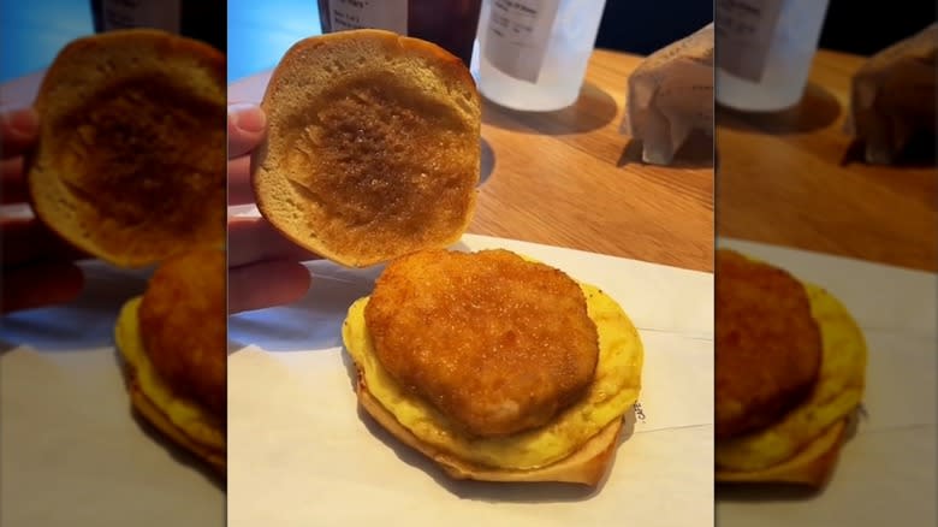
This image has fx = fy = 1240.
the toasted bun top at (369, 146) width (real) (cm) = 10
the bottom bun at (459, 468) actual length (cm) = 10
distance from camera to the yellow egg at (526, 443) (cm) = 48
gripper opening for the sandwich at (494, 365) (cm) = 12
